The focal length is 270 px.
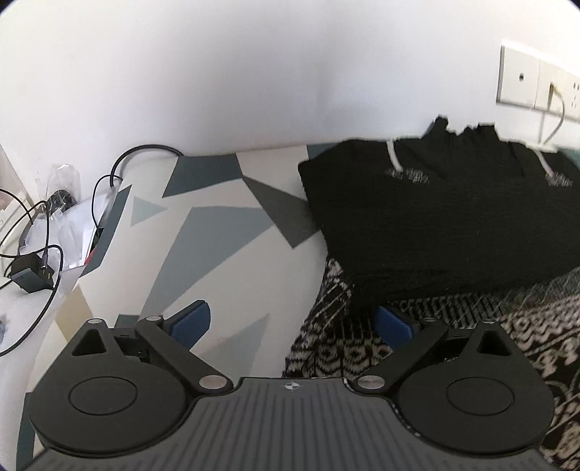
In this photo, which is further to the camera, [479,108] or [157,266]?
[479,108]

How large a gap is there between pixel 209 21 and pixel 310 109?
182mm

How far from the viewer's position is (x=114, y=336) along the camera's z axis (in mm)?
78

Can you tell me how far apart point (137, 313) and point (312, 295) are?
0.494 ft

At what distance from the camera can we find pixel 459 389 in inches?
1.99

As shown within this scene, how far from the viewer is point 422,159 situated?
279 mm

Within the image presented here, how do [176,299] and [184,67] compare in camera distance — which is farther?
[184,67]

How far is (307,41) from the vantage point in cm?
26.4

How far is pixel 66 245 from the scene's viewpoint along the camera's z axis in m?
0.284

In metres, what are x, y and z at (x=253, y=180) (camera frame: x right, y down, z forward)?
(-0.046, -0.070, 0.309)

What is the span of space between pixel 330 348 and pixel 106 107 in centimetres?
43.6

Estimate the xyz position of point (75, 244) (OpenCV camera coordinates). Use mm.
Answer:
(-303, 5, 290)

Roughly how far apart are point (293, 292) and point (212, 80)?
0.286 meters

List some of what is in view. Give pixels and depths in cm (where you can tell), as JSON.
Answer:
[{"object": "tablecloth", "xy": [218, 232], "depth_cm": 25.7}, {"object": "black-and-white patterned garment", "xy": [337, 337], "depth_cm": 16.2}, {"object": "folded sweater", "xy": [446, 217]}]

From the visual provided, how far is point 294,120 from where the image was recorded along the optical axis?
1.124 feet

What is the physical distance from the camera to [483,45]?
22.9 cm

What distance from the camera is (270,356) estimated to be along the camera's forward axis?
164mm

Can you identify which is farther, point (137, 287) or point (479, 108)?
point (479, 108)
